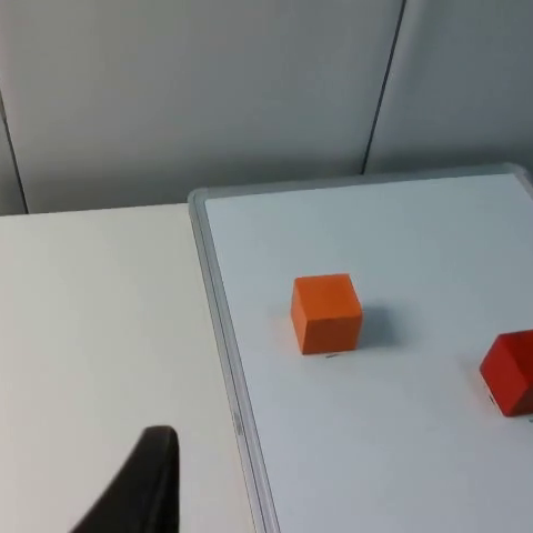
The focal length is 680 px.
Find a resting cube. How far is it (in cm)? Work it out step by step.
Location: (325, 310)
Opposite edges: (322, 275), (330, 351)
Apparent span = √((330 - 322)² + (351 - 275)²) = 76 px
Physical span ≈ 6.8 cm
Depth = focal length · physical span / apparent span = 680 · 6.8 / 76 = 60.8 cm
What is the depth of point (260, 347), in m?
0.615
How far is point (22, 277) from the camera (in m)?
0.676
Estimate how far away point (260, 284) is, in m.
0.667
